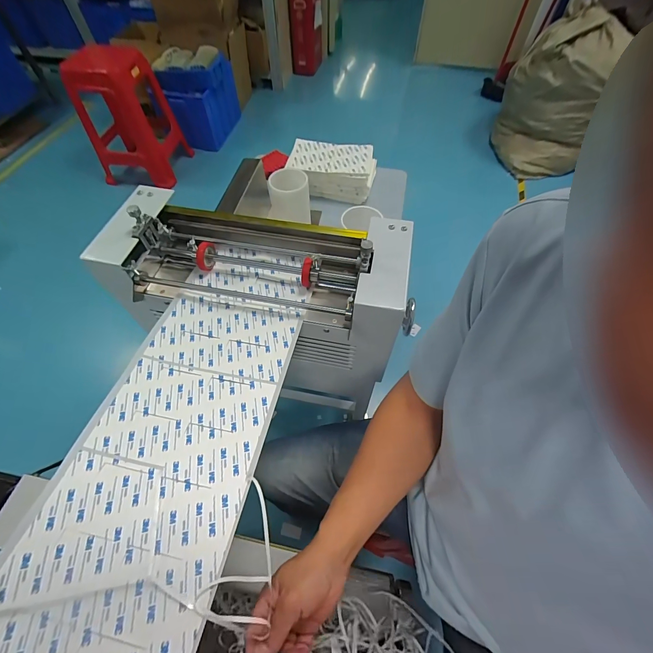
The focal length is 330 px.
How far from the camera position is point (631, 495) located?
6.88 inches

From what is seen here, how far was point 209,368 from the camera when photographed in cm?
46.7

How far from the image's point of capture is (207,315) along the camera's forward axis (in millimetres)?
527

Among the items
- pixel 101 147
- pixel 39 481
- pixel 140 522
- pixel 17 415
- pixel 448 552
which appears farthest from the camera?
pixel 101 147

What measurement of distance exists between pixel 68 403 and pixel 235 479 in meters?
1.779

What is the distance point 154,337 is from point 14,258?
1.770 m

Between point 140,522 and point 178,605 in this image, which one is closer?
point 178,605

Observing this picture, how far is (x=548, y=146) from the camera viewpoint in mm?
1902

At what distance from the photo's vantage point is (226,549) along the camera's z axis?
0.334 metres

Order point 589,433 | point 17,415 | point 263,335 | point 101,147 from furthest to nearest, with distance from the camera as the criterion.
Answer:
point 101,147, point 17,415, point 263,335, point 589,433

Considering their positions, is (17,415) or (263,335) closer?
(263,335)

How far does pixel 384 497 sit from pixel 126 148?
2.295 metres

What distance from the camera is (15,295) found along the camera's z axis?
1.635m

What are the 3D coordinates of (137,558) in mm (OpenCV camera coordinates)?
(-189, 232, 328)

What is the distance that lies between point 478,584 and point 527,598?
7.7 cm

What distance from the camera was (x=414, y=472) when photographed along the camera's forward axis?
0.407m

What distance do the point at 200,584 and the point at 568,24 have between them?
2.586 metres

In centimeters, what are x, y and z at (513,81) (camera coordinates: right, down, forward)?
(106.0, -138.8, 186.2)

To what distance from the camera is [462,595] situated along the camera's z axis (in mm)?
373

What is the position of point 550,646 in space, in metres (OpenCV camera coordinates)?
(0.180, 0.257, 0.263)

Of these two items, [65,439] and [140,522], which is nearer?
[140,522]

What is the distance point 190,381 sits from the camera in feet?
1.490

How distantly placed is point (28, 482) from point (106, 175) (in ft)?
5.778
